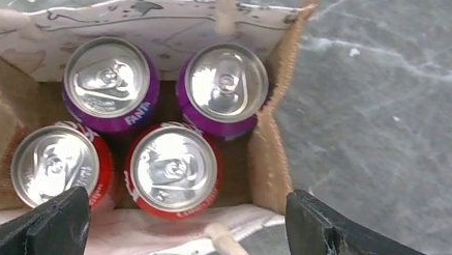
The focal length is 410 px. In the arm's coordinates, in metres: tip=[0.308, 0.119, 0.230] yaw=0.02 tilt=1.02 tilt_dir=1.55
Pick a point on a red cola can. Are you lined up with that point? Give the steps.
Red cola can: at (173, 169)
Where the gripper would land if lowered vertically: (188, 195)
Offset right in the picture ~ -0.010 m
Offset up in the picture ~ 0.016 m
Picture right, in the arm's axes = (cos(yaw), sin(yaw)) = (cos(0.02), sin(0.02)) = (1.000, 0.020)
Picture up, in the arm's axes = (-sin(yaw), cos(yaw)) = (-0.020, 1.000)
Move = offset right * picture right + offset up * picture up = -0.010 * (1.000, 0.020) + 0.016 * (-0.020, 1.000) = (-0.010, 0.016) m
Target = tip + move = (0.308, 0.119) + (-0.010, 0.016) = (0.298, 0.135) m
Distance to move = sqrt((-0.010)**2 + 0.016**2) = 0.019 m
Lined up (within 0.02 m)? 0.019 < 0.02, so yes
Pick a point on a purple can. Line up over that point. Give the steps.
Purple can: at (111, 79)
Where the gripper would land if lowered vertically: (188, 195)
Offset right in the picture ~ -0.051 m
Offset up in the picture ~ 0.074 m
Picture right, in the arm's axes = (cos(yaw), sin(yaw)) = (cos(0.02), sin(0.02)) = (1.000, 0.020)
Picture up, in the arm's axes = (-sin(yaw), cos(yaw)) = (-0.020, 1.000)
Move = offset right * picture right + offset up * picture up = -0.051 * (1.000, 0.020) + 0.074 * (-0.020, 1.000) = (-0.052, 0.073) m
Target = tip + move = (0.308, 0.119) + (-0.052, 0.073) = (0.256, 0.192) m
Distance to move = sqrt((-0.052)**2 + 0.073**2) = 0.090 m
Lined up before moving (within 0.02 m)? 0.090 >= 0.02, so no
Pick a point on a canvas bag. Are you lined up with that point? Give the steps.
Canvas bag: at (12, 53)
Where the gripper would land if lowered vertically: (188, 195)
Offset right in the picture ~ -0.122 m
Offset up in the picture ~ 0.097 m
Picture right, in the arm's axes = (cos(yaw), sin(yaw)) = (cos(0.02), sin(0.02)) = (1.000, 0.020)
Picture up, in the arm's axes = (-sin(yaw), cos(yaw)) = (-0.020, 1.000)
Move = offset right * picture right + offset up * picture up = -0.122 * (1.000, 0.020) + 0.097 * (-0.020, 1.000) = (-0.124, 0.095) m
Target = tip + move = (0.308, 0.119) + (-0.124, 0.095) = (0.184, 0.214) m
Distance to move = sqrt((-0.124)**2 + 0.095**2) = 0.156 m
Lined up (within 0.02 m)? 0.156 >= 0.02, so no
